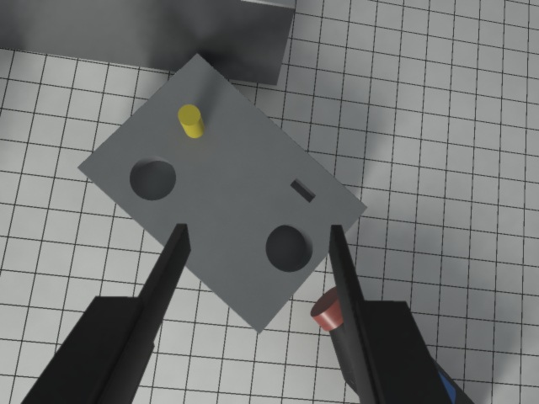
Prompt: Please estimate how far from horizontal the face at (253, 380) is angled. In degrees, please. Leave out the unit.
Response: 0

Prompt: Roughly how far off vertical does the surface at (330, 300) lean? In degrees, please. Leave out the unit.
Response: 1

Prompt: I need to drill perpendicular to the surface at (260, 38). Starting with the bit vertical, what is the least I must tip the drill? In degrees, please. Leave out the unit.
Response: 90

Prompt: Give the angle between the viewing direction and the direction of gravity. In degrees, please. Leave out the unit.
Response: 8

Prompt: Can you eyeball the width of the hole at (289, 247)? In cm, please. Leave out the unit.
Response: 3

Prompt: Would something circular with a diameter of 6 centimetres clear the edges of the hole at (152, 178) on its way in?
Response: no

